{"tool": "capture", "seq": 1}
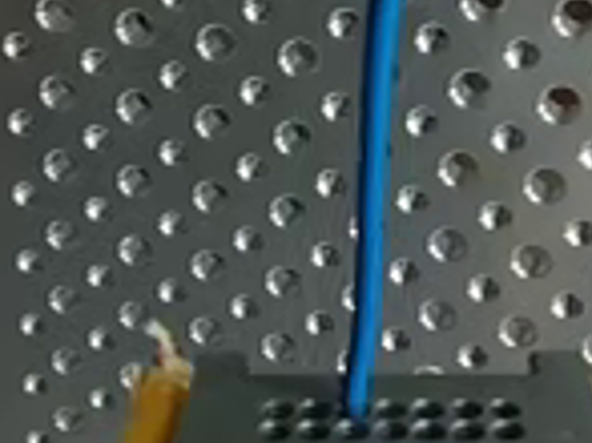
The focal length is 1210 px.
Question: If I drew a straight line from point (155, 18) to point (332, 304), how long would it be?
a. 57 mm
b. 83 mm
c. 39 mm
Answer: b.

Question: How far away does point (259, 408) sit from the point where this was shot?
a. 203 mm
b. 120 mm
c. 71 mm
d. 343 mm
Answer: b.

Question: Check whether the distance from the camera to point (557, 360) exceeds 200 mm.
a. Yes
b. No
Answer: b.

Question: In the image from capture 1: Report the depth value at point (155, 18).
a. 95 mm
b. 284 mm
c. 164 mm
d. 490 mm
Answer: b.

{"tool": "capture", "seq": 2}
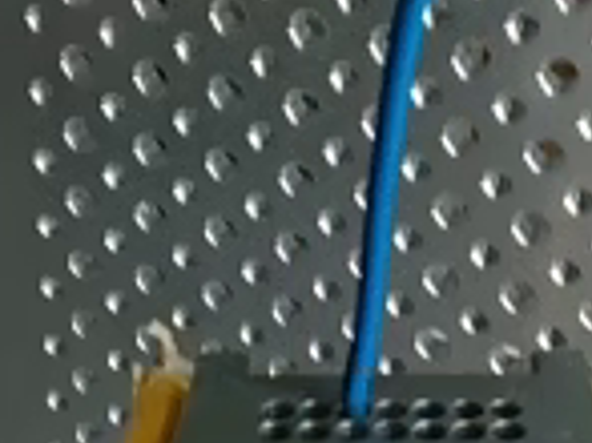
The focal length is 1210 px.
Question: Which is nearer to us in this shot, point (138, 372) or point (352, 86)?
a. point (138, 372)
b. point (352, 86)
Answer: b.

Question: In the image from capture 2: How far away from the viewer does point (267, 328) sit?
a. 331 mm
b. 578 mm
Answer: a.

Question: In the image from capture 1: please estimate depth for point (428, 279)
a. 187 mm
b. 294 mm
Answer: b.

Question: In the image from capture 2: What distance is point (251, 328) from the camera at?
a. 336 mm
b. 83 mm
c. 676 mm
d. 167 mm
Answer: a.

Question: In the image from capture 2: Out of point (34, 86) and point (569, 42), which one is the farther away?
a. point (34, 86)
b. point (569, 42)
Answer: a.

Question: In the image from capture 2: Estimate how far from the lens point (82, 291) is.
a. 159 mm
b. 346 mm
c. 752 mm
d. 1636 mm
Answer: b.

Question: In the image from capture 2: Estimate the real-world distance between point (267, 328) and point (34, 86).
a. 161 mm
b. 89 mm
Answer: b.

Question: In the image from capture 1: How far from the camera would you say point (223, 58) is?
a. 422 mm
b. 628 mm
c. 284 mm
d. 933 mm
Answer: c.

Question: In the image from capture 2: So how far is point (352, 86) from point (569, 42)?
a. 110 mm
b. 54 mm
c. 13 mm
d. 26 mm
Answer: b.

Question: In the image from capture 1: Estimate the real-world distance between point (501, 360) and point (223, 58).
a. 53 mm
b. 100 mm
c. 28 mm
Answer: b.

